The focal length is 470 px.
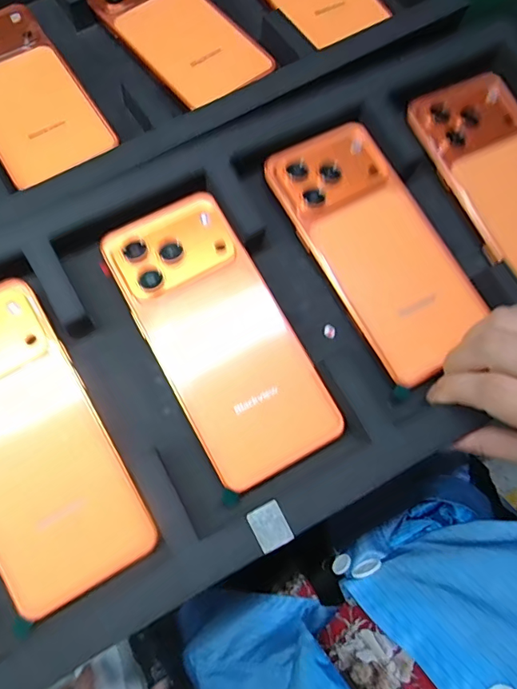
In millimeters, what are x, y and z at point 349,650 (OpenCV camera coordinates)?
(50, 179, 282)

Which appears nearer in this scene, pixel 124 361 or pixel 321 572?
pixel 124 361

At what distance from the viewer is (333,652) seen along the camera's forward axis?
11.30 inches

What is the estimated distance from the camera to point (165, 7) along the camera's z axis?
35.8cm

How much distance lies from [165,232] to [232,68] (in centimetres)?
14.6

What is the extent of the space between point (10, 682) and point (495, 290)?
0.32 metres

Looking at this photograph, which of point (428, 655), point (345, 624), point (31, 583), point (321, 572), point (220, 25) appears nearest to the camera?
point (31, 583)

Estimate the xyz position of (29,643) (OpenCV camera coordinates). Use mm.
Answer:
(-110, 141, 212)

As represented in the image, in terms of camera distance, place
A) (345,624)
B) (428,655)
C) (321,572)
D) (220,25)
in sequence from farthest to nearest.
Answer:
(321,572) → (220,25) → (345,624) → (428,655)

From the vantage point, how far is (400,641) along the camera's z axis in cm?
26.6

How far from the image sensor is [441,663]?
9.81 inches

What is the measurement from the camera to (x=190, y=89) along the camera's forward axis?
32.8cm

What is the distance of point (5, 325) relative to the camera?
24.5 cm

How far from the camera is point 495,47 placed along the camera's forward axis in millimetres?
351

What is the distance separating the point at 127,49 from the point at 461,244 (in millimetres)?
276

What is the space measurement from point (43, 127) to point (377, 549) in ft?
1.41

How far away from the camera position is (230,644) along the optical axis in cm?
45.7

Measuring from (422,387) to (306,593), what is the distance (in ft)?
0.88

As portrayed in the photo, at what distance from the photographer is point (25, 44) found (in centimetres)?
33.3

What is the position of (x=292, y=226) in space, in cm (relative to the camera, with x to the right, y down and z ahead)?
(1.8, -7.3, 30.0)

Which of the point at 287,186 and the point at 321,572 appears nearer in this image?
the point at 287,186

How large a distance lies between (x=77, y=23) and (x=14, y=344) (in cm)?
26.7

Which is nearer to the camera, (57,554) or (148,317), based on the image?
(57,554)
